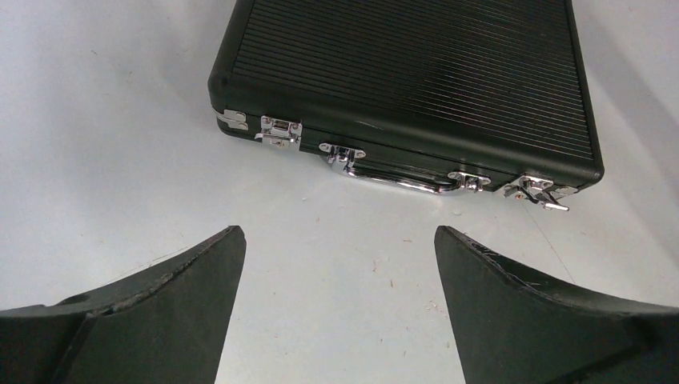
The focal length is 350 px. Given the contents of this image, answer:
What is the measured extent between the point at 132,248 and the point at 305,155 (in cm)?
14.4

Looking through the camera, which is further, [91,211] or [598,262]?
[598,262]

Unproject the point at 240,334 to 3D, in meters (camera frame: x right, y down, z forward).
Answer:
(-0.070, 0.097, 0.235)

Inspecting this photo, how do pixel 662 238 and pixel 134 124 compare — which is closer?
pixel 134 124

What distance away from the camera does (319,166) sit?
0.945 ft

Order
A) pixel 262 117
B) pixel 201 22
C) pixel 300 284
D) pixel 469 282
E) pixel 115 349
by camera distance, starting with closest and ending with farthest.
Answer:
pixel 115 349 < pixel 469 282 < pixel 262 117 < pixel 300 284 < pixel 201 22

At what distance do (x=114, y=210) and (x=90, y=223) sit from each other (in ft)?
0.056

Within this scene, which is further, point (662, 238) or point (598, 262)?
point (662, 238)

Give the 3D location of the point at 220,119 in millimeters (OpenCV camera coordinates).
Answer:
(-86, -52, 244)

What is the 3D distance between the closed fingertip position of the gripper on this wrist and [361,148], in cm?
11.8

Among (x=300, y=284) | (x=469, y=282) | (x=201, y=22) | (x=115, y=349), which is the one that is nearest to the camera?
(x=115, y=349)

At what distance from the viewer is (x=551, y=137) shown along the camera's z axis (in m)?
0.260

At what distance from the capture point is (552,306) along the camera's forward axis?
6.6cm

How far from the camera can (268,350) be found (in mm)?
235

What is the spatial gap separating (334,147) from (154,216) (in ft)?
0.461

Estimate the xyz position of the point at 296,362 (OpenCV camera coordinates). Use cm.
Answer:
(-3.1, 11.7, 23.6)

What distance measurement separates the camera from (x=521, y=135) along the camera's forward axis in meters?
0.254

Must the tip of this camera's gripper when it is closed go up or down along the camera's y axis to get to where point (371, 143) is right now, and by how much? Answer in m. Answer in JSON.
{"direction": "up", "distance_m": 0.053}

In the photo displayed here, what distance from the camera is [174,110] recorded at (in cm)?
27.9

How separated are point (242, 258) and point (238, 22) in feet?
0.567

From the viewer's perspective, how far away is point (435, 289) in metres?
0.273

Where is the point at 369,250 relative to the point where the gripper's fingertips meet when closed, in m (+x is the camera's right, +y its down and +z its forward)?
(0.024, 0.028, 0.123)

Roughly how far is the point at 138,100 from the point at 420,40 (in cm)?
22.9

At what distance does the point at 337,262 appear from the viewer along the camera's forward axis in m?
0.264

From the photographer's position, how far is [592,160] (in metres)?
0.261

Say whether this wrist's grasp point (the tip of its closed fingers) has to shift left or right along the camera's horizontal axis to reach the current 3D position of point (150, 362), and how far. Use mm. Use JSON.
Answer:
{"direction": "left", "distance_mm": 41}

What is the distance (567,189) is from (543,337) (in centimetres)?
25.0
